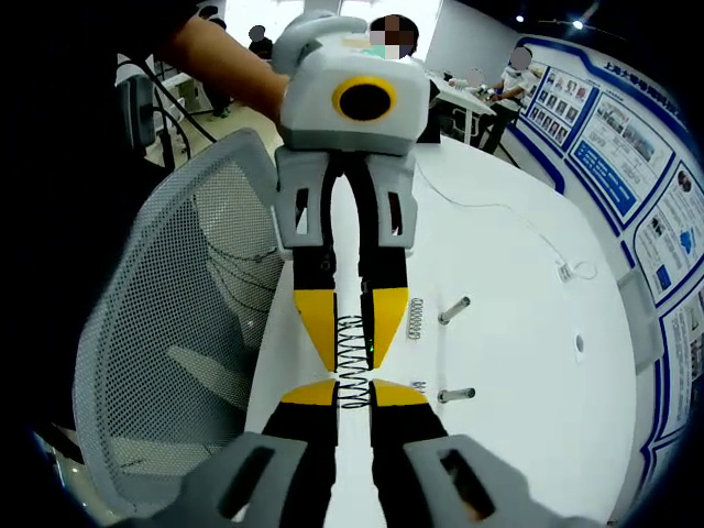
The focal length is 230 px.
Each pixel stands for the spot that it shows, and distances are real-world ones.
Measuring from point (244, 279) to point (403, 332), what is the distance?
0.22 metres

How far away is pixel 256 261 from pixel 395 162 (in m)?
0.25

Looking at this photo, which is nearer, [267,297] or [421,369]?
[421,369]

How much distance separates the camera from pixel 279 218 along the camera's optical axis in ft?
0.38

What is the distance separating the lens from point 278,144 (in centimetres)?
187.0

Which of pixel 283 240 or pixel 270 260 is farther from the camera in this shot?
pixel 270 260

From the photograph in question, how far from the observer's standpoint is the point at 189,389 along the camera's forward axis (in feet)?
0.60

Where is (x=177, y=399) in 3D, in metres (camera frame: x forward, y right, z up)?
(0.163, -0.189, -0.135)

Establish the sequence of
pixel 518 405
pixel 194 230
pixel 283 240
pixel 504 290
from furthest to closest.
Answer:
pixel 504 290
pixel 518 405
pixel 194 230
pixel 283 240

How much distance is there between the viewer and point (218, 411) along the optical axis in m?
0.22

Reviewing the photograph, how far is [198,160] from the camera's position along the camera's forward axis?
0.19 m

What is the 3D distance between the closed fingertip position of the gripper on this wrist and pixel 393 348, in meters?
0.14

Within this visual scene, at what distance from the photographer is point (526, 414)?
225 mm

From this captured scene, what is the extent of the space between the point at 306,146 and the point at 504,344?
35.0cm

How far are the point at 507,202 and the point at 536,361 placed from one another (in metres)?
0.41

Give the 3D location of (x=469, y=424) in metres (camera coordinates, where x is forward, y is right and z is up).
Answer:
(0.218, 0.140, -0.188)

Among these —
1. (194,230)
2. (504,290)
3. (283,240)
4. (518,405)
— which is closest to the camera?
(283,240)

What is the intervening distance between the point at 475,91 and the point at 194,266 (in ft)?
9.99

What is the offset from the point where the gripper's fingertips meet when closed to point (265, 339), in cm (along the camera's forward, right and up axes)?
(11.8, -10.7, -1.5)

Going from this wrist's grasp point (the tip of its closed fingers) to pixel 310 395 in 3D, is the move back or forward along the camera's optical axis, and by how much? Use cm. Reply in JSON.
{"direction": "back", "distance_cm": 3.9}

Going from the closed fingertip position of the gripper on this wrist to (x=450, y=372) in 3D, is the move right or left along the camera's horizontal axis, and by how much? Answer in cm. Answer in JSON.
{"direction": "right", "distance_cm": 11.4}

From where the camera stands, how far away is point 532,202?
0.55 m

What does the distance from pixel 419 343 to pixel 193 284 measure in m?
0.28

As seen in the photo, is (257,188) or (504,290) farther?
(504,290)

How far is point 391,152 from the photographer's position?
123 millimetres

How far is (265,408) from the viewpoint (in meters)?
0.20

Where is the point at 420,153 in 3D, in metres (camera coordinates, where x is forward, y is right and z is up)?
(0.538, 0.171, 0.313)
